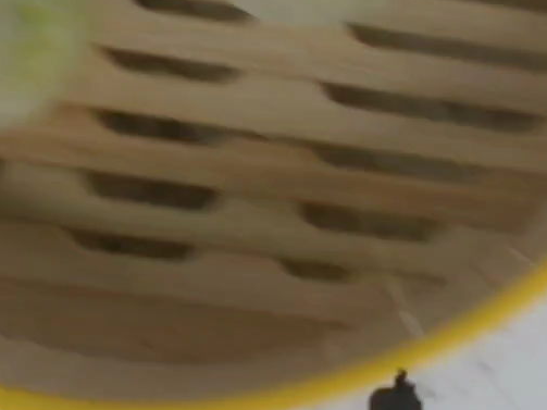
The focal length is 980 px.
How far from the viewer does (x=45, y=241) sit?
0.22 metres

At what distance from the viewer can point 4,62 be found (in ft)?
0.69

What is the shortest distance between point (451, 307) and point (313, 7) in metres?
0.07

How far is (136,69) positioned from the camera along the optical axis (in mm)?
216

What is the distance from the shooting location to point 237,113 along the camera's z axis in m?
0.22

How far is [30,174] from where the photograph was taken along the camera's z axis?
0.22 m

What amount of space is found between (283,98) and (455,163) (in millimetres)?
41

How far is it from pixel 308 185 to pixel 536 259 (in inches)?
2.10

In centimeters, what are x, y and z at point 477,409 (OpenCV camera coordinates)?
(5.4, 5.4, 25.7)

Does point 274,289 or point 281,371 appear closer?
point 281,371

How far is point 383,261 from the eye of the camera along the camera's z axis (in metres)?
0.22

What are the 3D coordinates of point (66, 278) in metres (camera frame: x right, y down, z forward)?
(-0.046, 0.016, 0.221)

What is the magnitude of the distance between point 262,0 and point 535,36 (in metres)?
0.06

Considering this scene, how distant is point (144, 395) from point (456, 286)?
70mm

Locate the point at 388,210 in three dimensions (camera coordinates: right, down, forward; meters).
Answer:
(0.026, 0.001, 0.220)

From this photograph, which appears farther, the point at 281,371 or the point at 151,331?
the point at 151,331

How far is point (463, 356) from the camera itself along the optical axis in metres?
0.26

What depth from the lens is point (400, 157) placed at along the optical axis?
8.59 inches

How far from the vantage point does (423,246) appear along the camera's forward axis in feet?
0.73

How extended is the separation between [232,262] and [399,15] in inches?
2.59
